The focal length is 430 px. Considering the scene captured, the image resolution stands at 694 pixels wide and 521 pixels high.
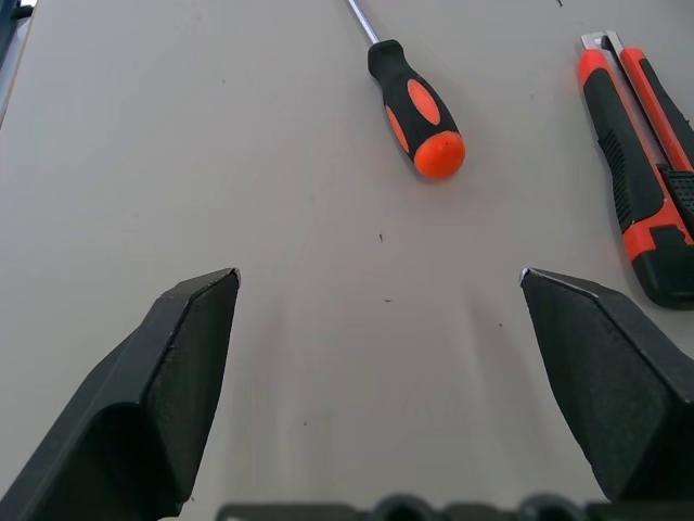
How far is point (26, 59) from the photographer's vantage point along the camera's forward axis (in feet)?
0.813

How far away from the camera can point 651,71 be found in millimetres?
193

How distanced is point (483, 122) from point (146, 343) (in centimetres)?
17.9

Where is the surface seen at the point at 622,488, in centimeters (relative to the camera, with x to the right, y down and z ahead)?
(4.4, 3.6, 6.7)

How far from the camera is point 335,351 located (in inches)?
6.00

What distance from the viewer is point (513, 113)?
0.650 feet

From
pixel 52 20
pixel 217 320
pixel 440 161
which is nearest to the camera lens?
pixel 217 320

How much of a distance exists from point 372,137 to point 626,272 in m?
0.118

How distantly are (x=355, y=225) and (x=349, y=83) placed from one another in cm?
8.5

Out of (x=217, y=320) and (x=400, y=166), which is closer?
(x=217, y=320)

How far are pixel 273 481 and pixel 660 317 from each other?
14.5cm

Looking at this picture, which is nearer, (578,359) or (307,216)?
(578,359)

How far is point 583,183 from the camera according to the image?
0.177 m

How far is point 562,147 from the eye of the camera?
0.187m

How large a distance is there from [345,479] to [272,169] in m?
0.129

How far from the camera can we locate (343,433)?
140mm

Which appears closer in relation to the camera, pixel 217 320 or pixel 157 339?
pixel 157 339

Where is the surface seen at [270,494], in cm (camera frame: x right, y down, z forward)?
(-2.4, 7.3, 13.3)

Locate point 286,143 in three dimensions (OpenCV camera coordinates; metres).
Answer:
(-0.028, -0.055, 0.199)

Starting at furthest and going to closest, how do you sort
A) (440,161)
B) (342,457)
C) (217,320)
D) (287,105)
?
(287,105)
(440,161)
(342,457)
(217,320)

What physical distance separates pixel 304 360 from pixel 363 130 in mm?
110

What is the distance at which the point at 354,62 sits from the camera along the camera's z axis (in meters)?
0.222

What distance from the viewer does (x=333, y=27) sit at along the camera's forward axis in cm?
23.7
